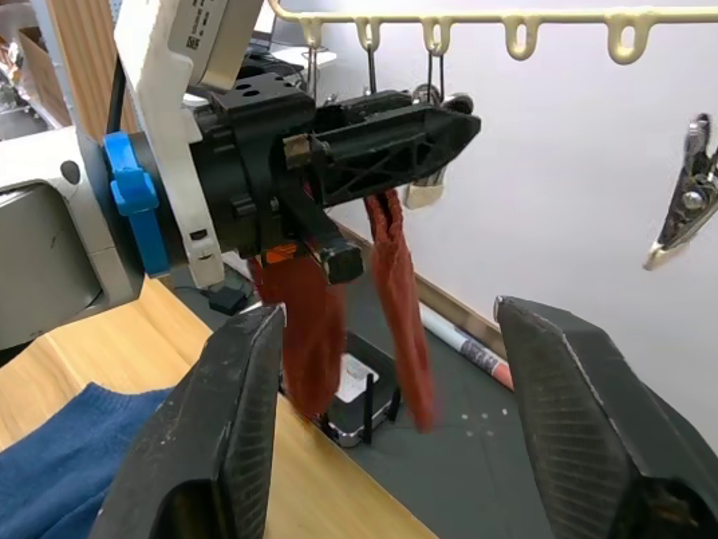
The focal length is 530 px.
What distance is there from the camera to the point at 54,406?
376 mm

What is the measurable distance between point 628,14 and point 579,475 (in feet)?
0.46

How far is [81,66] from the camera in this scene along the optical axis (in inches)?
18.87

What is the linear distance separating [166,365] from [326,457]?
0.15 m

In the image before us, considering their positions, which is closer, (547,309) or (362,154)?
(547,309)

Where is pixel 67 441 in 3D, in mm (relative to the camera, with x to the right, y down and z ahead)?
(-189, 112, 333)

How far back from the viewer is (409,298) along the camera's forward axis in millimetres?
267

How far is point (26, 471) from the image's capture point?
0.31 metres

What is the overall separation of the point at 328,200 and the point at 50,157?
0.09 meters

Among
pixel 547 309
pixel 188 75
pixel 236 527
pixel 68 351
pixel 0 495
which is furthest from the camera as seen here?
pixel 68 351

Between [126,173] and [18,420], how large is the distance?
31.0 centimetres

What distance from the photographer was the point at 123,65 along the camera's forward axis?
0.15m

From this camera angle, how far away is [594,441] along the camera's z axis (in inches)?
2.63

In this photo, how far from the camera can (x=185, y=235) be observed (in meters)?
0.16

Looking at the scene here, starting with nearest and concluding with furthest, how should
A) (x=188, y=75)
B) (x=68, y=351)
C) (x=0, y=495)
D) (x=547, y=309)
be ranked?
(x=547, y=309)
(x=188, y=75)
(x=0, y=495)
(x=68, y=351)

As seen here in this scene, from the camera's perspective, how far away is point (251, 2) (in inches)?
5.47

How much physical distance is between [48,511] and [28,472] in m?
0.03

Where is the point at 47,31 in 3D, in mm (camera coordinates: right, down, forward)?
(-288, -220, 467)

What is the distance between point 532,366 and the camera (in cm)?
8.9

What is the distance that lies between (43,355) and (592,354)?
455 millimetres

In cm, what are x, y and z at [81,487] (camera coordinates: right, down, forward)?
(-17.1, 13.4, 31.6)

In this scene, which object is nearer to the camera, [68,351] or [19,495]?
[19,495]

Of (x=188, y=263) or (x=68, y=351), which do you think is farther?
(x=68, y=351)
